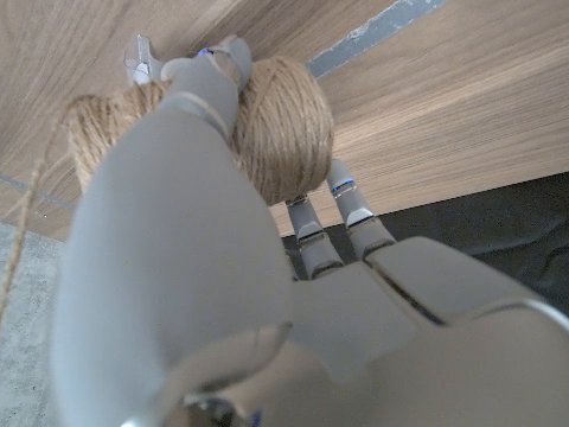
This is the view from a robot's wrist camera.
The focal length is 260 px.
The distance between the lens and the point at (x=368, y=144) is 12.0 inches.
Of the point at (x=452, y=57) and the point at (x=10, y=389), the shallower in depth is the point at (x=452, y=57).
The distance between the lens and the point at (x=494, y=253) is 13.3 inches.
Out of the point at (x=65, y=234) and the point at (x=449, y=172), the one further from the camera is the point at (x=65, y=234).
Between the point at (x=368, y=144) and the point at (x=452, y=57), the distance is 3.8 inches.
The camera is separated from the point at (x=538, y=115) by 10.9 inches.
